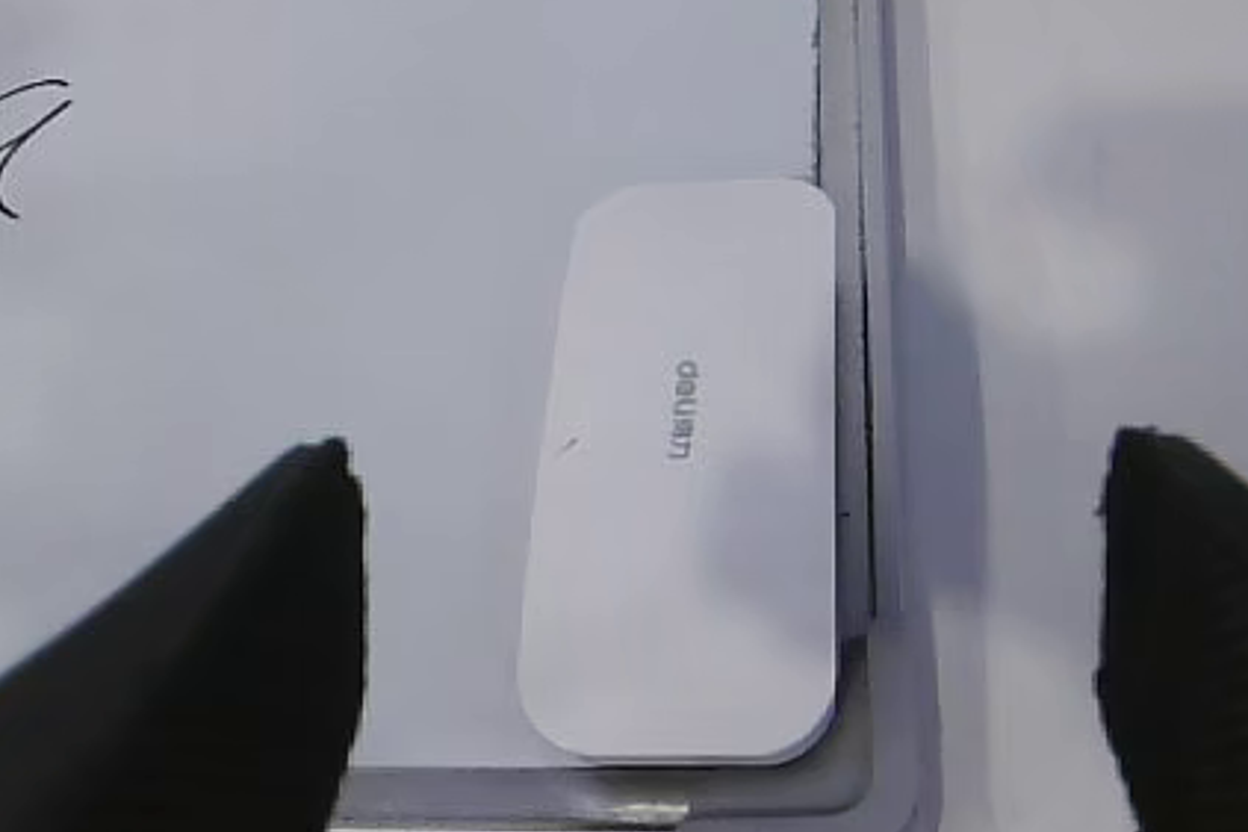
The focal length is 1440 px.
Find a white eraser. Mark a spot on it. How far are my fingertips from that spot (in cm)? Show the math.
Where the fingertips would meet: pixel (724, 530), depth: about 12.1 cm
White eraser: pixel (688, 467), depth: about 29.0 cm
Forward = object depth - fingertip depth = 29.0 - 12.1 = 16.9 cm
Right of the fingertips: about -0.9 cm
Down from the fingertips: about 2.3 cm
Distance = sqrt(forward^2 + right^2 + down^2) = sqrt(16.9^2 + (-0.9)^2 + 2.3^2) = 17.1 cm
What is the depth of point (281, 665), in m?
0.101
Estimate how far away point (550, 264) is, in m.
0.362
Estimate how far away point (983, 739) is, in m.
0.294
